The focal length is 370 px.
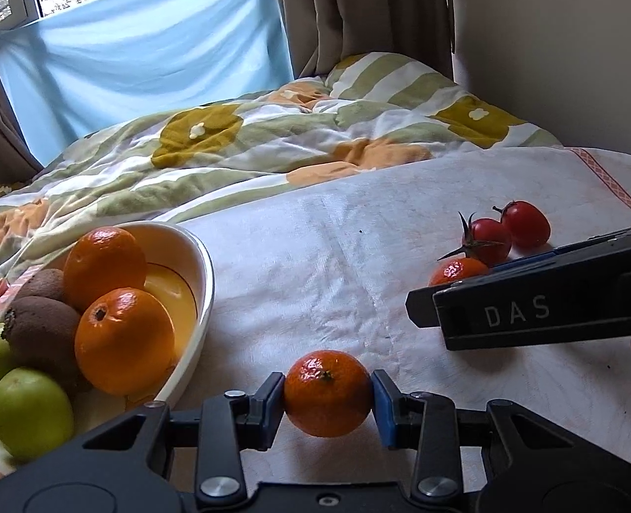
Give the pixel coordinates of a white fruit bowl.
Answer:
(199,295)

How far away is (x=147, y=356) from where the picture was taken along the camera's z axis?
0.164 meters

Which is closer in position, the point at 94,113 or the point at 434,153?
the point at 434,153

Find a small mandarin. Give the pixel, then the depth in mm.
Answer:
[328,393], 125 mm

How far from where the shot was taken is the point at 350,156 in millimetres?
735

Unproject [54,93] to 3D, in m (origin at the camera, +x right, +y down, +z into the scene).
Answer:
(-1.060, -0.699, 1.119)

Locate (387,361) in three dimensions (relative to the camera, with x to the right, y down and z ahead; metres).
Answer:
(0.037, 0.053, 0.181)

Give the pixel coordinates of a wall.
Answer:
[582, 53]

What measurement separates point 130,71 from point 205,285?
1.417 m

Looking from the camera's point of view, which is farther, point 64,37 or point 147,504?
point 64,37

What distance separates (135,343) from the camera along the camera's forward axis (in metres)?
0.161

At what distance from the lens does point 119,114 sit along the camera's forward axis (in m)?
1.266

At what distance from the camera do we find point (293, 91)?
1076mm

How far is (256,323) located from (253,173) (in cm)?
57.0

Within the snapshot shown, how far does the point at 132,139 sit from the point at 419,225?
98.1cm

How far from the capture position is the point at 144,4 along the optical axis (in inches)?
41.01

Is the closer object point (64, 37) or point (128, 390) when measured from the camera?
point (128, 390)

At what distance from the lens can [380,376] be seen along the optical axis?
0.424 feet

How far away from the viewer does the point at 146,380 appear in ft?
0.535

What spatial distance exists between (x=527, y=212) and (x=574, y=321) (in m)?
0.178
